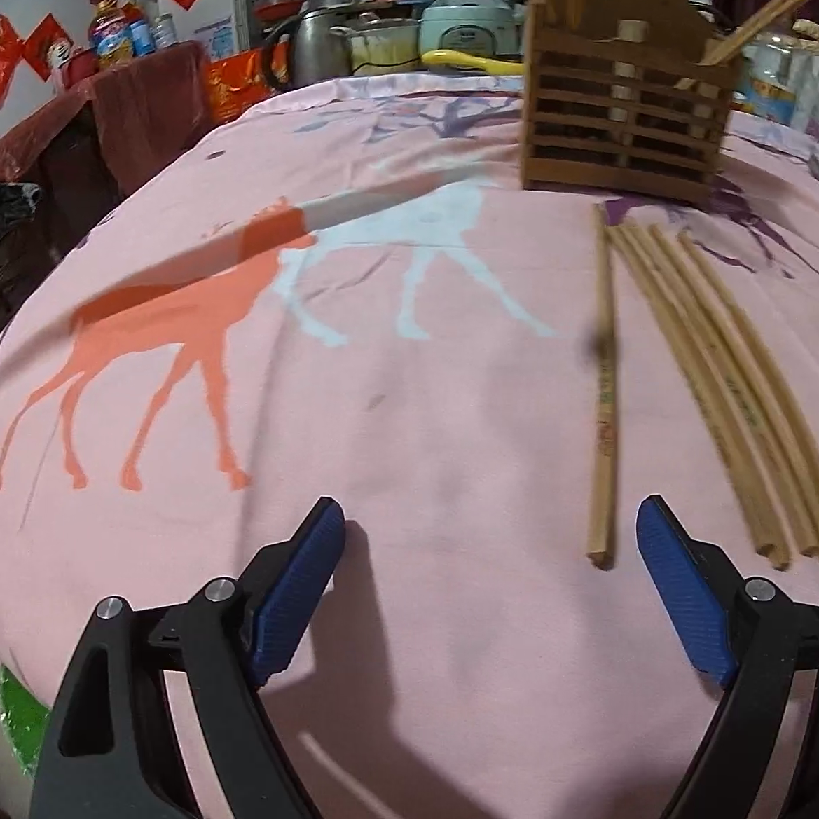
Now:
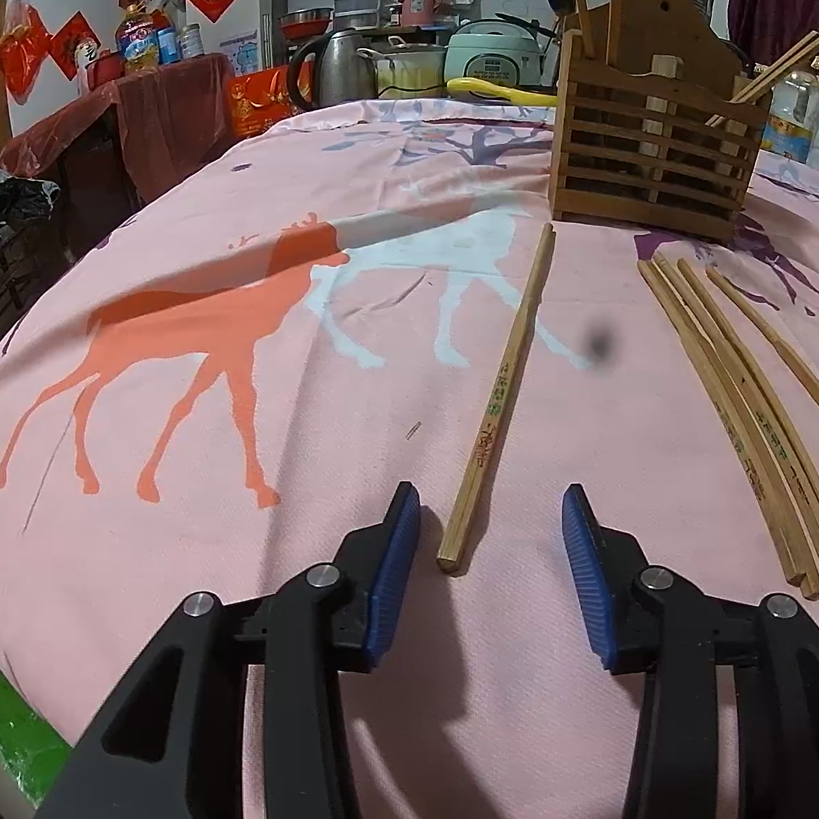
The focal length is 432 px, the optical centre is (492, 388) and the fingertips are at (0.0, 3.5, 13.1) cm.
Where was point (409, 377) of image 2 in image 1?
[372, 354]
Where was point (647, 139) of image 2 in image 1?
[615, 104]
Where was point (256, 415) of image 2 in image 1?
[228, 401]
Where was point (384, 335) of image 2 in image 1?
[349, 313]
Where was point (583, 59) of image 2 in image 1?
[546, 27]
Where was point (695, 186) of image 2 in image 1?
[666, 150]
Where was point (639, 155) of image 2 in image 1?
[608, 120]
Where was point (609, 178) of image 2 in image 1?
[578, 145]
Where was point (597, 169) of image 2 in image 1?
[565, 136]
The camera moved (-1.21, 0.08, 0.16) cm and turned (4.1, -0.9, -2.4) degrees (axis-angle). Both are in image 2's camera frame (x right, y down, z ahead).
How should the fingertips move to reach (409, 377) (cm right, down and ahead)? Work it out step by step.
In image 1: (372, 354)
Lens distortion: too large to triangulate
Estimated depth ~ 16.3 cm
Right of the camera = (x - centre x) * depth / focal length = (409 - 492) * 16.3 / 432 = -3.1 cm
Down from the camera = (y - centre y) * depth / focal length = (377 - 388) * 16.3 / 432 = -0.4 cm
From the fingertips = (right, down, depth) - fingertips = (-3.1, -0.4, 16.3) - (0.0, 3.5, 13.1) = (-3.1, -3.9, 3.2) cm
Is that point where the fingertips would close? no
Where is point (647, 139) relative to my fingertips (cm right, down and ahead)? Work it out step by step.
In image 1: (615, 104)
Lens distortion: too large to triangulate
Estimated depth ~ 23.8 cm
Right of the camera ~ 10.2 cm
Down from the camera ~ -16.5 cm
From the fingertips = (right, down, depth) - fingertips = (10.2, -16.5, 23.8) - (0.0, 3.5, 13.1) = (10.2, -20.0, 10.7) cm
Is that point where the fingertips would close? no
